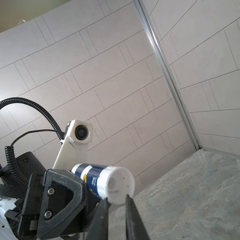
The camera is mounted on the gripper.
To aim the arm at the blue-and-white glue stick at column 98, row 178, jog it 14 millimetres left and 5 millimetres up.
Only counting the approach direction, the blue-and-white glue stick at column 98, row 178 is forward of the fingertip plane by 20 millimetres.
